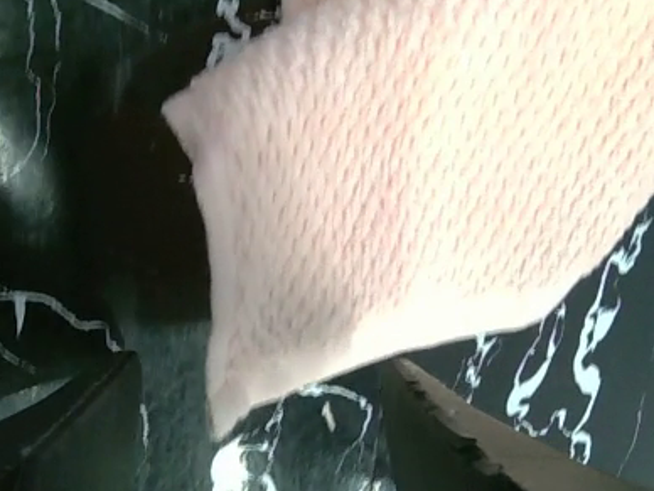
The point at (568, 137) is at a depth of 17 cm.
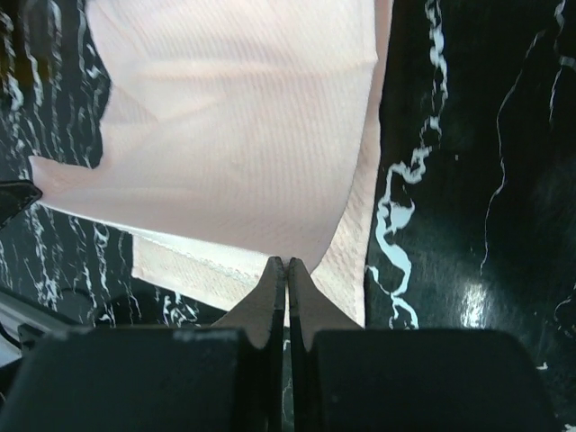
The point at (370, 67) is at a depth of 21 cm.
